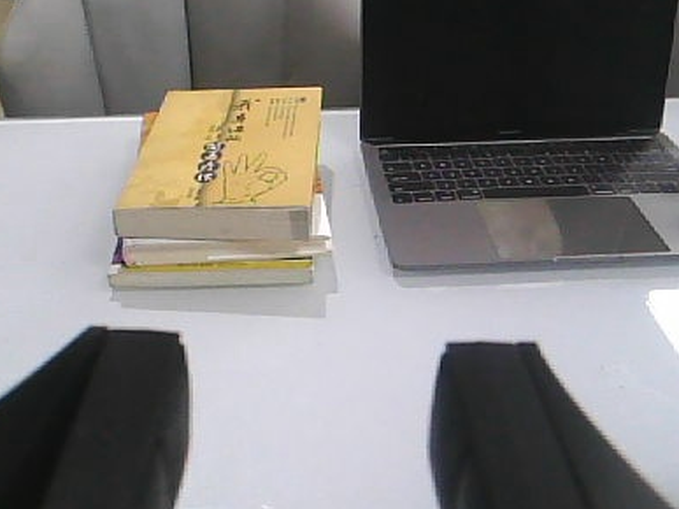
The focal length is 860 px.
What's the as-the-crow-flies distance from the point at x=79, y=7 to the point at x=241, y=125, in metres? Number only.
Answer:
0.456
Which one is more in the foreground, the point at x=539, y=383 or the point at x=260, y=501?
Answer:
point at x=539, y=383
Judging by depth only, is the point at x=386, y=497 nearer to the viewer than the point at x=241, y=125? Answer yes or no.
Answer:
yes
